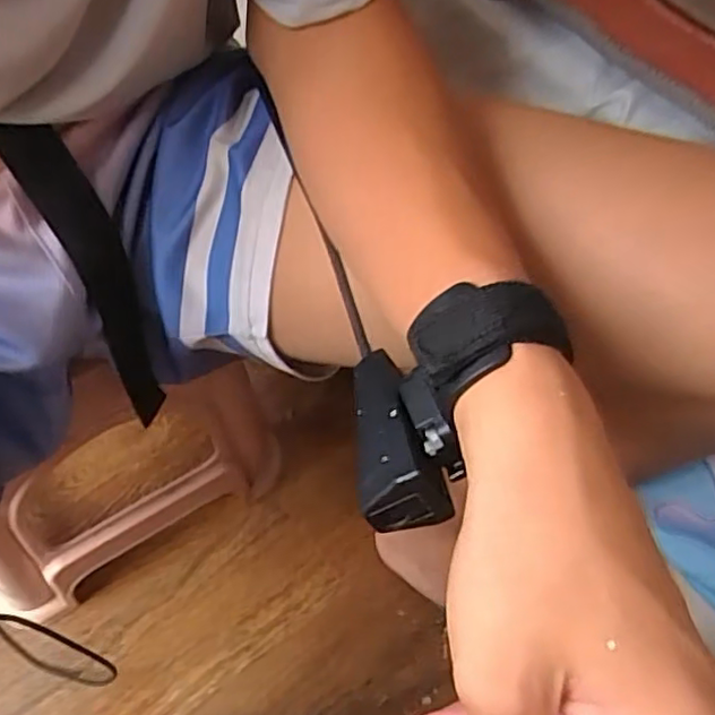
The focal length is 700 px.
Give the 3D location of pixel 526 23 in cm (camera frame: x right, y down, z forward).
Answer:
(9.9, -19.8, 43.6)

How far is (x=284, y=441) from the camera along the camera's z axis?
0.820 metres

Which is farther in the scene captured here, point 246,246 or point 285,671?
point 285,671

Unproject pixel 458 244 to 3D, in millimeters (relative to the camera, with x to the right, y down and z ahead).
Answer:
(36, -40, 260)

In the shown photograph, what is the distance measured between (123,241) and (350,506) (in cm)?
46.5

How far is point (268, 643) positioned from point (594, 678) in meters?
0.574

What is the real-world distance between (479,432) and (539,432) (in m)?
0.018

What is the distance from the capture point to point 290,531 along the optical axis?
75.9 cm

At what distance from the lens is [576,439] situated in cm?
21.0

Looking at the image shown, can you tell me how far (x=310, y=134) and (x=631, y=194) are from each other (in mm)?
146

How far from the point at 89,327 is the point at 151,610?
414mm

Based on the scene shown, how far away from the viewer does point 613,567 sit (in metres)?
0.195

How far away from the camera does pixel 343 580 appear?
28.95 inches

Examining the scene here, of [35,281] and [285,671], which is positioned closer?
[35,281]

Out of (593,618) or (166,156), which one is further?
(166,156)

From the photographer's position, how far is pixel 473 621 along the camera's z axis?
0.644 feet

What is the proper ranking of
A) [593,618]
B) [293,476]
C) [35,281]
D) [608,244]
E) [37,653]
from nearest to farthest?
[593,618], [608,244], [35,281], [37,653], [293,476]

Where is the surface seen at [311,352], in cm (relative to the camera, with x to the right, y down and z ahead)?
(-2.8, -0.2, 41.1)

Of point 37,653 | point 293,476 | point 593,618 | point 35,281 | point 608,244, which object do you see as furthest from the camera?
point 293,476

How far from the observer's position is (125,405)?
52.0 cm

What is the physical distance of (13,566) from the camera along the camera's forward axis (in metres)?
0.613

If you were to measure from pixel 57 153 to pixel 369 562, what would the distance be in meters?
0.530

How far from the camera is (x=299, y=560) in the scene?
744mm
